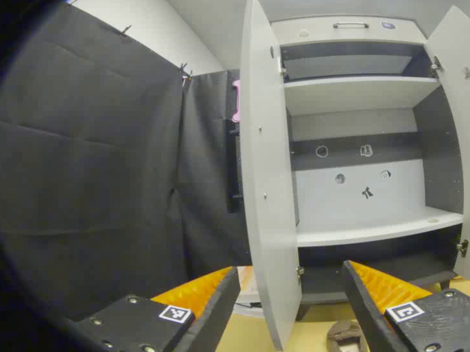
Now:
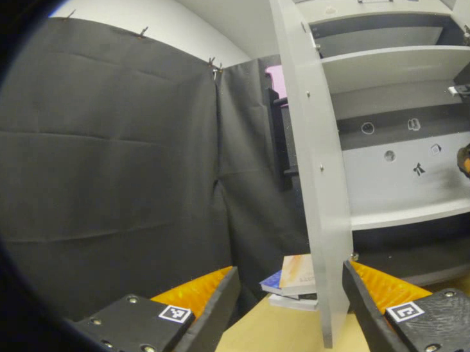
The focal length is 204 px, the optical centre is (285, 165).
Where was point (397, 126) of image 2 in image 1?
[350, 151]
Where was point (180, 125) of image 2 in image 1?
[144, 130]
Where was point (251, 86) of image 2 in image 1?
[217, 98]
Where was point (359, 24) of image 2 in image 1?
[329, 51]
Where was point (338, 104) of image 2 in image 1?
[296, 127]
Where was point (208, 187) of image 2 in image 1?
[165, 195]
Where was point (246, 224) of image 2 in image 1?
[200, 233]
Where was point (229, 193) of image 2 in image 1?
[185, 202]
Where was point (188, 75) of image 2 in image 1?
[158, 80]
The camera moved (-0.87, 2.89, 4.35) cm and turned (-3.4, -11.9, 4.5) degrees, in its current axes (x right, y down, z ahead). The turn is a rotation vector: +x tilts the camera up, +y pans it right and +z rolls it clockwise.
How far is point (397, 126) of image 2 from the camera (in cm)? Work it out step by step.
Same point in image 1: (350, 151)
Lens distortion: too large to triangulate
Estimated depth ≈ 65.6 cm
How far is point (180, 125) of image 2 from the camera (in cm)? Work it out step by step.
Same point in image 1: (144, 130)
Lens distortion: too large to triangulate
Estimated depth ≈ 100.9 cm
